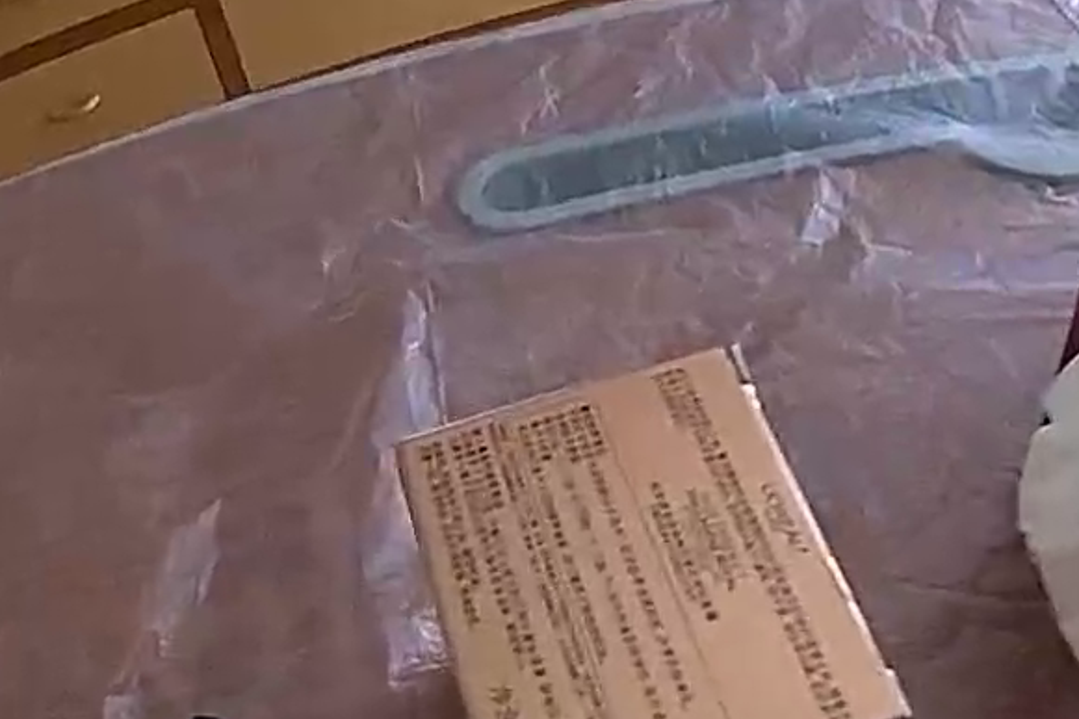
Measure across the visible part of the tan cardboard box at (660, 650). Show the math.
Physical span: about 4.3 cm
Edges: (468, 713), (848, 590)
Span in the image = sqrt((848 - 468)^2 + (713 - 590)^2) = 399 px
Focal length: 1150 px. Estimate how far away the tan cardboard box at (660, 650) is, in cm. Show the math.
Distance = focal length * physical span / span in the image = 1150 * 4.3 / 399 = 12.4 cm
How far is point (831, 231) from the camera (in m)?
0.239
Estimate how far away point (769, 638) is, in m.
0.121
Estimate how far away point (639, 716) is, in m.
0.115
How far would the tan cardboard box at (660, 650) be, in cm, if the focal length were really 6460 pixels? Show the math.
Distance = focal length * physical span / span in the image = 6460 * 4.3 / 399 = 69.6 cm
